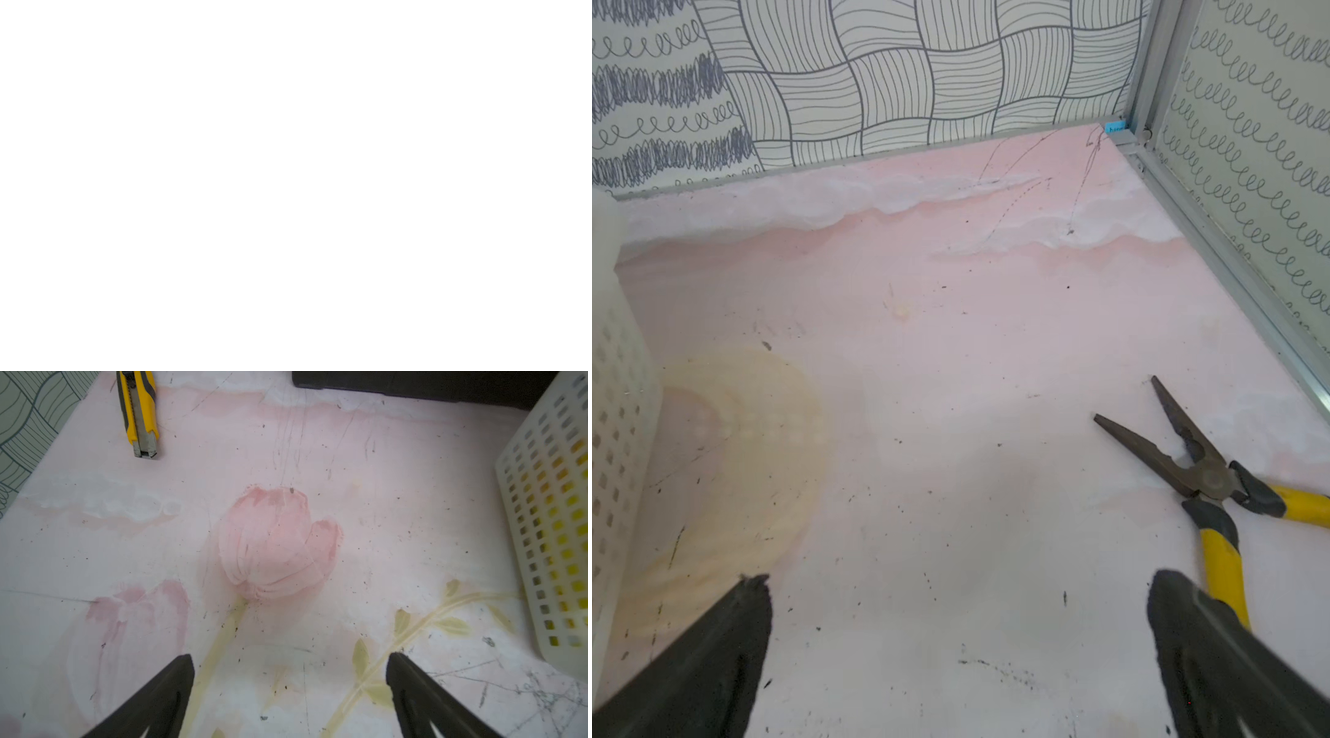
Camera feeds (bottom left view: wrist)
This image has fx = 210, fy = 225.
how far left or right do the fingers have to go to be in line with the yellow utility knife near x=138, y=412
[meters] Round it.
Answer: Something like 0.16 m to the left.
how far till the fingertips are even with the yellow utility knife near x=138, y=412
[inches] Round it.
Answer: Roughly 8 in.
